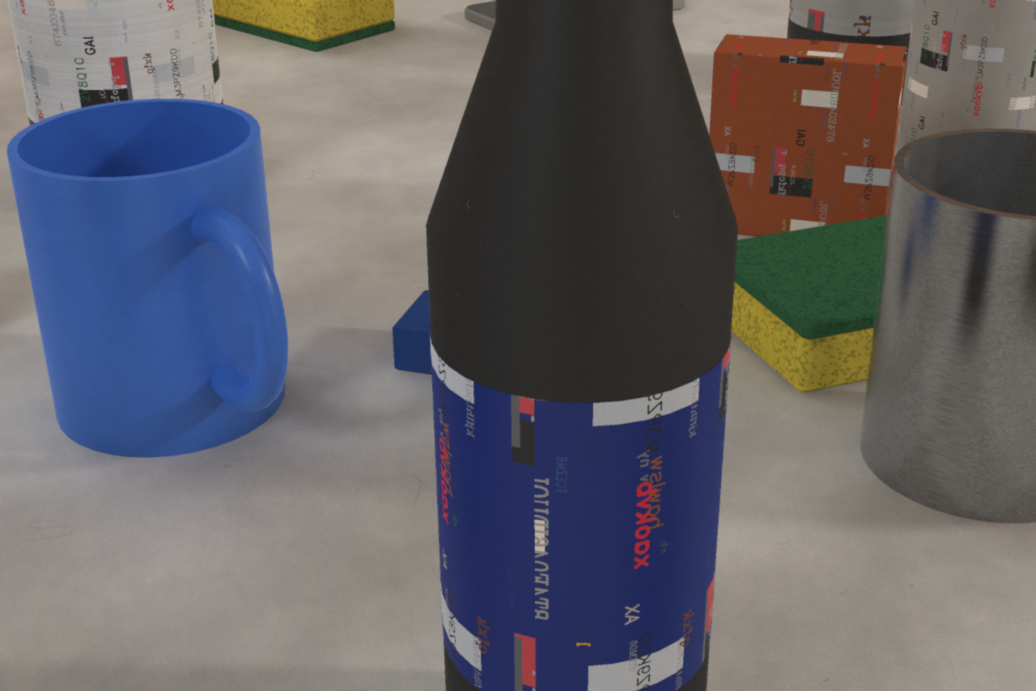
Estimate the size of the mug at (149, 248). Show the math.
Physical size ~ 12.2 cm
Edges: (127, 100), (181, 454)
Size in pixels = sqrt((181 - 127)**2 + (454 - 100)**2) = 358 px
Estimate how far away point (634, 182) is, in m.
0.24
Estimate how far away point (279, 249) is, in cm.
60.4
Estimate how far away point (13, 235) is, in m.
0.62
